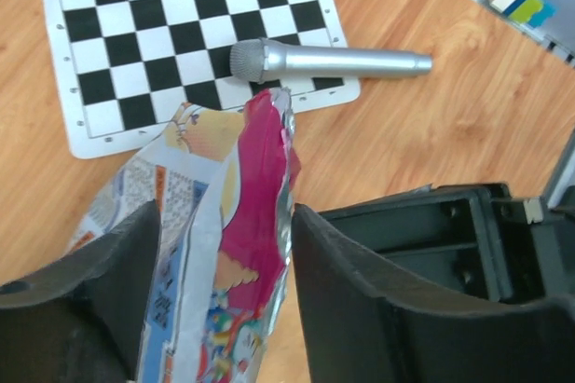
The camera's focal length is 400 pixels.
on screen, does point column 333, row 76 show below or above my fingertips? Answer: above
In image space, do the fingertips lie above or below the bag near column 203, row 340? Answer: above
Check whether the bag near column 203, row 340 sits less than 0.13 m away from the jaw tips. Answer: yes
